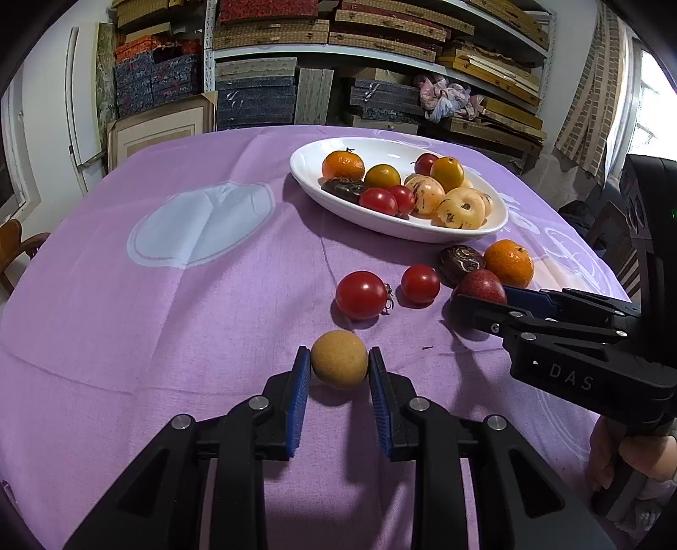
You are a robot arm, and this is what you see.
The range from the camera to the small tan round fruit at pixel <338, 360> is 11 cm.
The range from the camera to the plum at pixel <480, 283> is 15 cm.
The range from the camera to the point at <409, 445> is 6 cm.
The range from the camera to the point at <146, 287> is 16 cm.
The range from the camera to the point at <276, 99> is 98 cm.
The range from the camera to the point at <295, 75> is 92 cm.
